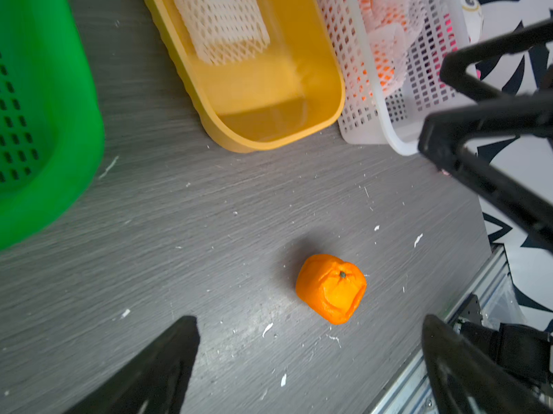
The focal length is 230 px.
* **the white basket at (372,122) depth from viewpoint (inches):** 10.5
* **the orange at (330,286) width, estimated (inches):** 2.8
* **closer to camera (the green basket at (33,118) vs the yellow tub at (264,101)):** green basket
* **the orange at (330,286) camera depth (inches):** 9.5
